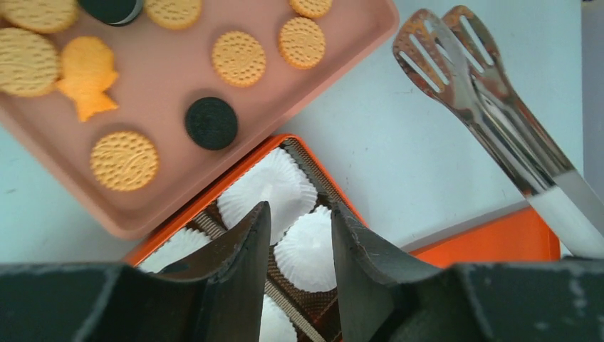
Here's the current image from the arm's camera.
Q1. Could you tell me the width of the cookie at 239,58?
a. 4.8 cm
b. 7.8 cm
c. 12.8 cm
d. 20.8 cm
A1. a

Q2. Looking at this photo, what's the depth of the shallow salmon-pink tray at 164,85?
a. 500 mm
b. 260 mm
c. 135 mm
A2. b

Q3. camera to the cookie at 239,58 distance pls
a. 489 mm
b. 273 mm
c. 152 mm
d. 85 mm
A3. b

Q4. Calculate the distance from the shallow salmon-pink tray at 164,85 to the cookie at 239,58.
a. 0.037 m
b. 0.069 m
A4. b

